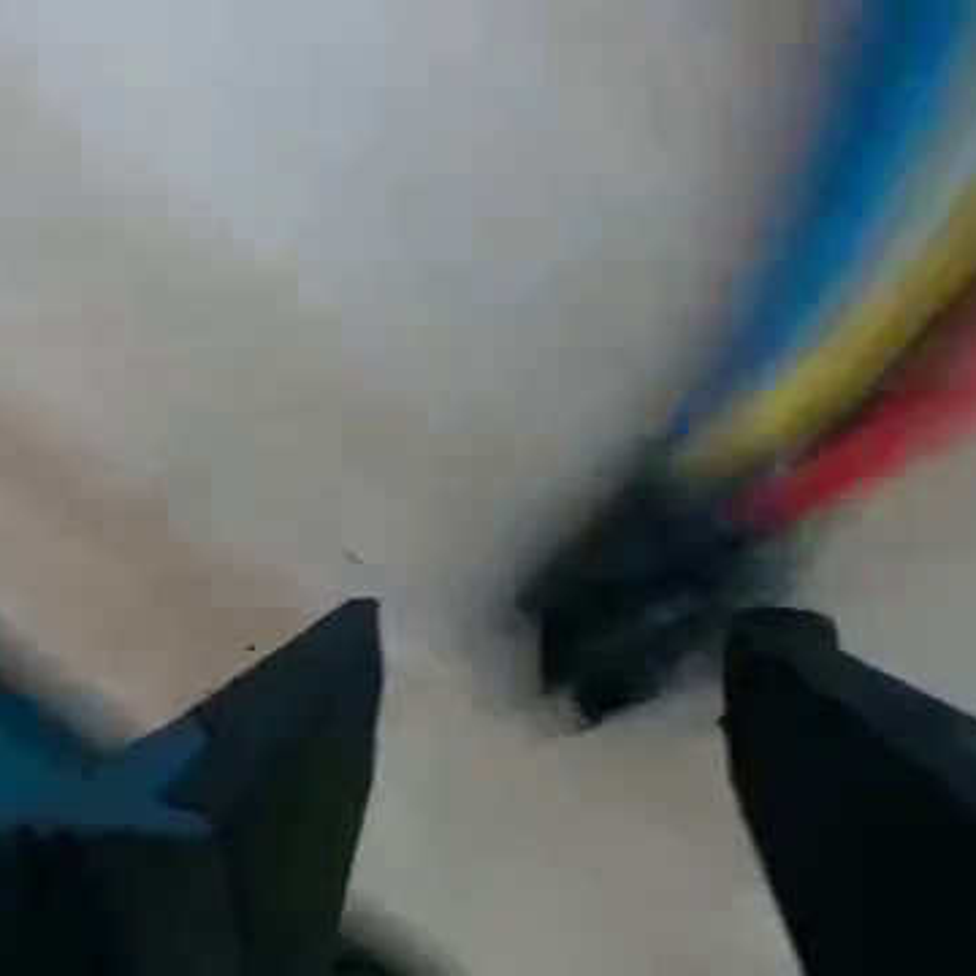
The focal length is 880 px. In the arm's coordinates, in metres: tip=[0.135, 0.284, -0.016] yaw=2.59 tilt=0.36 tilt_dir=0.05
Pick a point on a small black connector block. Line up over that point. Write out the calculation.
Small black connector block: at (630, 597)
Where the gripper would land: (559, 641)
Gap right in the image ≈ 0.007 m
Gap up in the image ≈ 0.009 m
Image right, in the arm's axes = (cos(yaw), sin(yaw)) = (cos(2.59), sin(2.59)) = (-0.852, 0.524)
Image up, in the arm's axes = (-sin(yaw), cos(yaw)) = (-0.524, -0.852)
Move = gap right × image right + gap up × image up = 0.007 × (-0.852, 0.524) + 0.009 × (-0.524, -0.852) = (-0.011, -0.004) m
Goal = tip + move = (0.135, 0.284) + (-0.011, -0.004) = (0.124, 0.280) m
Length of the move = √((-0.011)² + (-0.004)²) = 0.012 m
Already lined up (within 0.02 m)? 0.012 < 0.02, so yes
